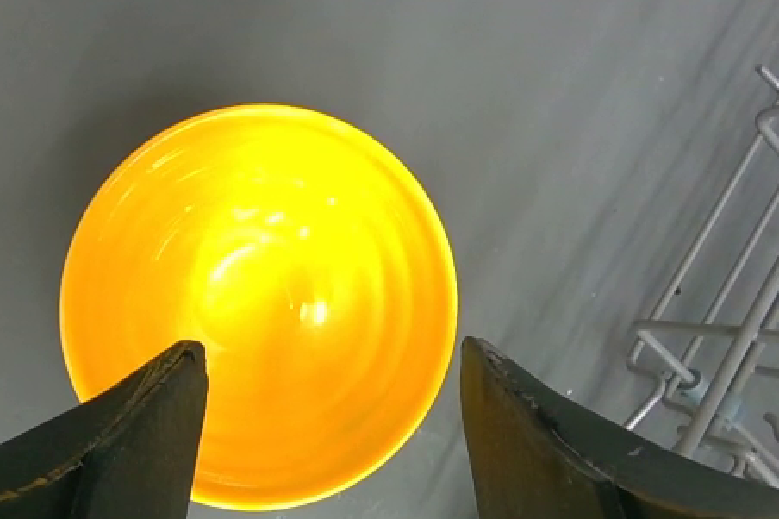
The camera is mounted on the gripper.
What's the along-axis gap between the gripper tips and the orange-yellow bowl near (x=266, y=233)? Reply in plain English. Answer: The orange-yellow bowl near (x=266, y=233): 8.1 cm.
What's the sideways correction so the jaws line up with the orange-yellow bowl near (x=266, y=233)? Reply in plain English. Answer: Around 2.3 cm left.
